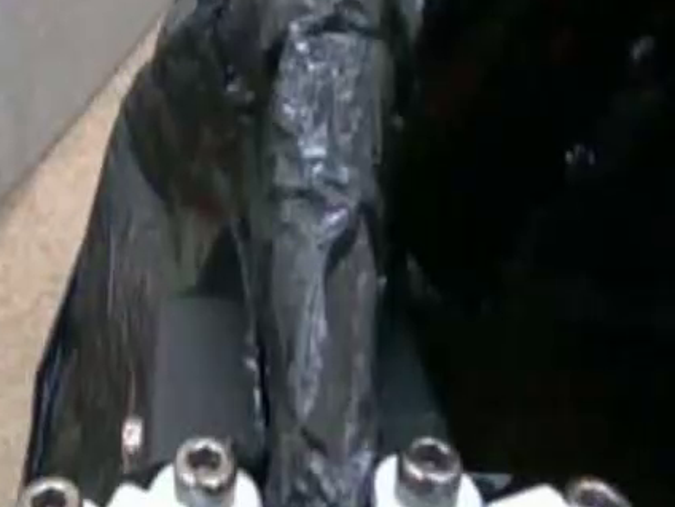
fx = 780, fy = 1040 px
> Looking at this photo, what's the depth of the point at (91,306)?
1) 41.9 cm
2) 14.2 cm
3) 72.1 cm
4) 24.4 cm
2) 14.2 cm
> Depth ordering question: the point at (239,475) in front of the point at (230,34) relative to the camera?
1) No
2) Yes
2) Yes
> Calculate the distance from the point at (58,62) to the point at (239,475).
1) 195.1 cm
2) 359.0 cm
3) 57.6 cm
4) 106.0 cm
3) 57.6 cm
> How far back from the lens is the point at (31,78)?
1) 119.2 cm
2) 57.8 cm
2) 57.8 cm
> between the point at (120,198) and the point at (58,62) which is further from camera
1) the point at (120,198)
2) the point at (58,62)
2) the point at (58,62)
> Please tell me the depth of the point at (550,298) as seen from the camera.
1) 57.9 cm
2) 23.4 cm
3) 36.8 cm
4) 91.0 cm
2) 23.4 cm
> Now find how far the point at (31,78) is from the point at (91,306).
1) 49.0 cm
2) 30.6 cm
1) 49.0 cm
> Can you measure the point at (550,298) to the point at (120,198)?
1) 13.9 cm
2) 26.7 cm
3) 51.5 cm
1) 13.9 cm
